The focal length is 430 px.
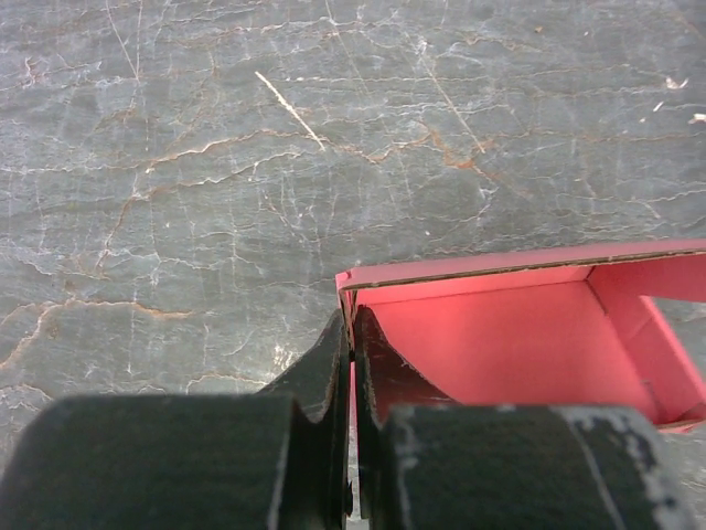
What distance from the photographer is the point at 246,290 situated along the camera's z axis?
226 mm

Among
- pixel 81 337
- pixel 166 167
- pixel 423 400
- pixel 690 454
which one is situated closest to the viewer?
pixel 423 400

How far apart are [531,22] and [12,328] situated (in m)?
0.342

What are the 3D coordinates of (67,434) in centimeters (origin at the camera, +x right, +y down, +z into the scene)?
(-2.2, 1.3, 3.2)

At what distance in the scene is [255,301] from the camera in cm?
22.4

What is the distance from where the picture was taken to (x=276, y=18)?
271mm

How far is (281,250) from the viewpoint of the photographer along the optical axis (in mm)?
231

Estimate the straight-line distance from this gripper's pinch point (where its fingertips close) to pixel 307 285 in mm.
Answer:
81

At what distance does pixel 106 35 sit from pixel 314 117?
0.152 metres

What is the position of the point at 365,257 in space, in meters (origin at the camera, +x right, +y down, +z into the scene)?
(0.003, -0.004, 0.227)

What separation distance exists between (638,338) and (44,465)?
208 millimetres

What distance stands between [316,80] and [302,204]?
80mm

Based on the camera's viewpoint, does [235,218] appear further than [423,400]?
Yes

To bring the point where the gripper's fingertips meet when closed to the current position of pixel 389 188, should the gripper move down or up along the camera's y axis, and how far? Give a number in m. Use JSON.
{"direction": "up", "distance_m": 0.062}

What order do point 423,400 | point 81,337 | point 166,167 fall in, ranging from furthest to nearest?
point 166,167
point 81,337
point 423,400

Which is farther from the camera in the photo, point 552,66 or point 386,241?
point 552,66

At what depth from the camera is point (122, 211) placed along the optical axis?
0.794 ft

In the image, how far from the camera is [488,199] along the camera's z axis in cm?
23.2

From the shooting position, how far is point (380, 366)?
0.097m

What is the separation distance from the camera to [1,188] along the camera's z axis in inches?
9.86

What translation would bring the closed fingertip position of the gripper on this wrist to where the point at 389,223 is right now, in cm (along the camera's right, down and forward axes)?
(1.8, -4.2, 8.2)

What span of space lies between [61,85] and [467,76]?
250mm

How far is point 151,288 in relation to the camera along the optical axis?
0.229 m

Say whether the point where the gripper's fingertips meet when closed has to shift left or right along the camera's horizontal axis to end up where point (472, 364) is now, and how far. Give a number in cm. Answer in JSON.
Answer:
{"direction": "right", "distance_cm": 5.5}

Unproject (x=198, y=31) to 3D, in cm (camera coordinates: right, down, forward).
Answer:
(-10.3, -14.9, 27.2)

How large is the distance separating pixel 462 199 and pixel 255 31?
0.551 ft

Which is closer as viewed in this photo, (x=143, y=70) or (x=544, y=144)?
(x=544, y=144)
